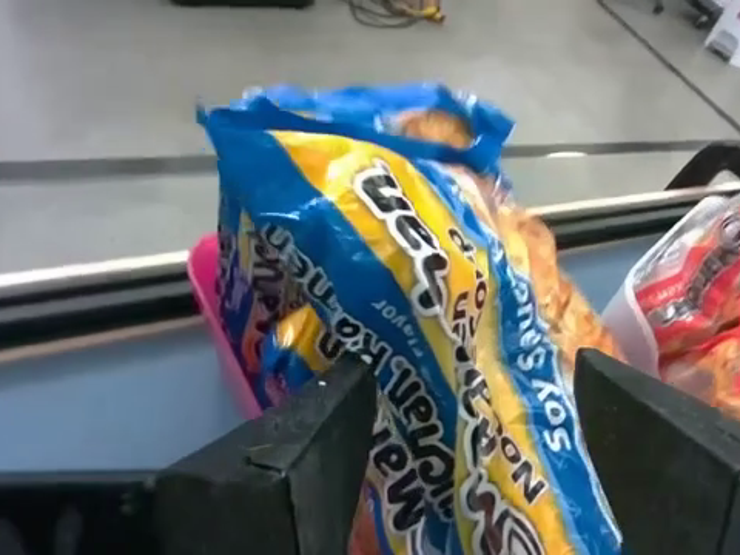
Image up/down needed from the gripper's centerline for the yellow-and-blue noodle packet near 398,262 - up
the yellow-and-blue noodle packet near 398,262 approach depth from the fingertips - 0.015 m
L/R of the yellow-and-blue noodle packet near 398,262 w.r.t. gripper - left
